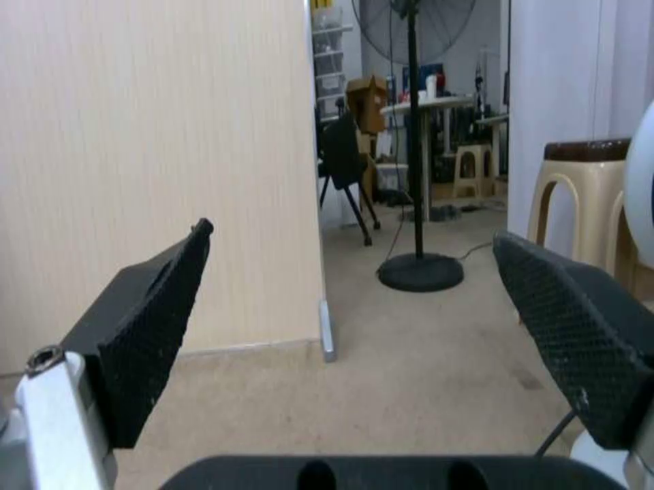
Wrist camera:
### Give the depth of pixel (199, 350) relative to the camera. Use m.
Depth: 1.163 m.

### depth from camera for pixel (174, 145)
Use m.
Somewhere near 1.071 m.

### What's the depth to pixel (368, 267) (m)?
The depth is 1.840 m.

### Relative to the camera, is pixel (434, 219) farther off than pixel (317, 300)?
Yes

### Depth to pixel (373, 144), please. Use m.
Pixel (373, 144) sits about 3.965 m away.

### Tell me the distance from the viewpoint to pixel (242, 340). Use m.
The depth is 1.165 m.

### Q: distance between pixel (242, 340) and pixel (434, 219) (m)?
Approximately 1.971 m.

